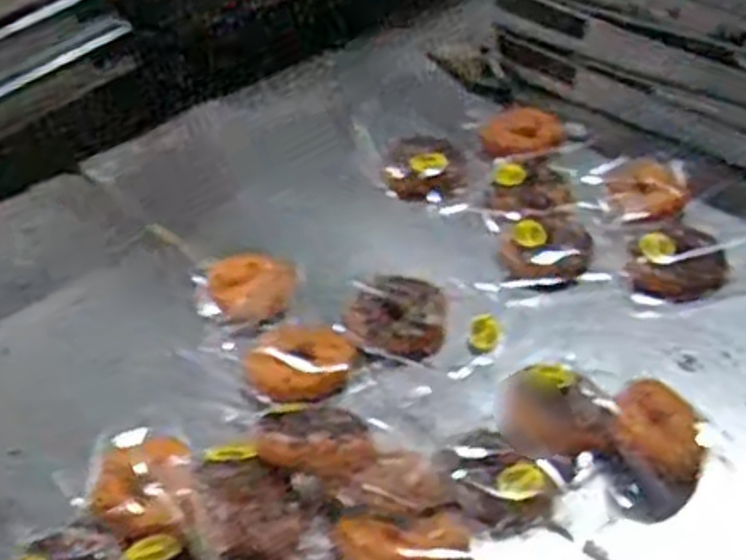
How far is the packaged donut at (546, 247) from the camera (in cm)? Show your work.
Edges: (498, 252), (593, 252)
Actual size ≈ 10.0 cm
Apparent size = 593 - 498 = 95 px
Focal length ≈ 1040 px
Depth = focal length * actual size / apparent size = 1040 * 10.0 / 95 = 109.5 cm
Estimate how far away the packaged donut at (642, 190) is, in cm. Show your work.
Edges: (605, 190), (690, 190)
Actual size ≈ 9.6 cm
Apparent size = 690 - 605 = 85 px
Depth = focal length * actual size / apparent size = 1040 * 9.6 / 85 = 117.5 cm
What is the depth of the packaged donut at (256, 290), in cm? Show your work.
Edges: (202, 289), (296, 289)
Actual size ≈ 9.4 cm
Apparent size = 296 - 202 = 94 px
Depth = focal length * actual size / apparent size = 1040 * 9.4 / 94 = 104.0 cm
